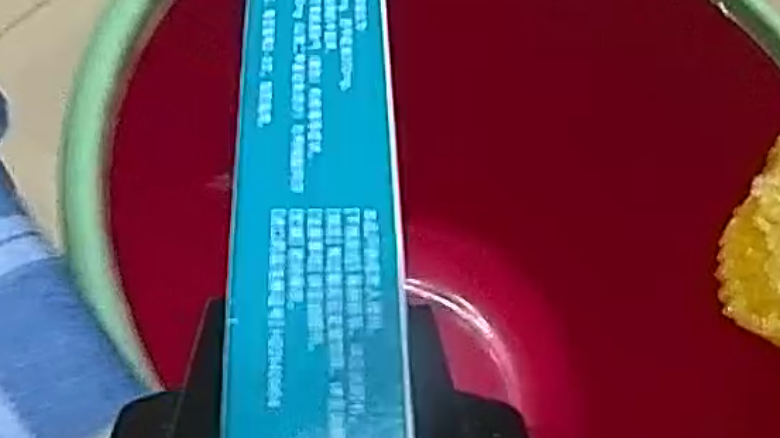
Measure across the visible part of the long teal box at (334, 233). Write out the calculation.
True size: about 1.9 cm
Opposite edges: (232, 233), (401, 233)
Size in pixels = 401 - 232 = 169 px
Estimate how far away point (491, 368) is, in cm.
42.8
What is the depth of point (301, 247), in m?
0.094
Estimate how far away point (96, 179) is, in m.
0.205
